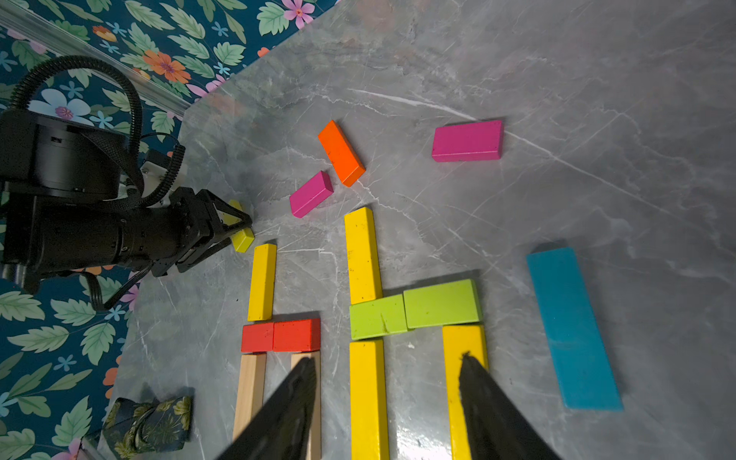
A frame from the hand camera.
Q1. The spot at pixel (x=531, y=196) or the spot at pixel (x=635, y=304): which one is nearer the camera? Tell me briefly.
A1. the spot at pixel (x=635, y=304)

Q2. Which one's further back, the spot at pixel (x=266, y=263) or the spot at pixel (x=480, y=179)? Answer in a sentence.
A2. The spot at pixel (x=266, y=263) sits farther back.

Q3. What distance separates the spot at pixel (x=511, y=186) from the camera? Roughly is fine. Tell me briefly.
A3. About 9 in.

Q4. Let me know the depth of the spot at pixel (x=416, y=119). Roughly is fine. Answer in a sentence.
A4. It's about 11 in away.

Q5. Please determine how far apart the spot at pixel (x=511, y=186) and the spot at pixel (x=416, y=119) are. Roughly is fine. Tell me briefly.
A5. Approximately 5 in.

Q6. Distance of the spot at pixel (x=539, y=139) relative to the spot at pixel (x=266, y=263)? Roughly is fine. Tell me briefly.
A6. Straight line: 13 in.

